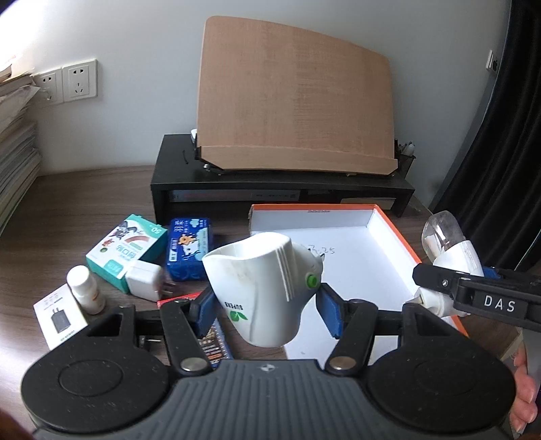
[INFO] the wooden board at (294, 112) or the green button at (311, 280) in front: the green button
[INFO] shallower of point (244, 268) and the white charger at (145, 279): point (244, 268)
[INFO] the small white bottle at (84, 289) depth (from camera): 21.0 cm
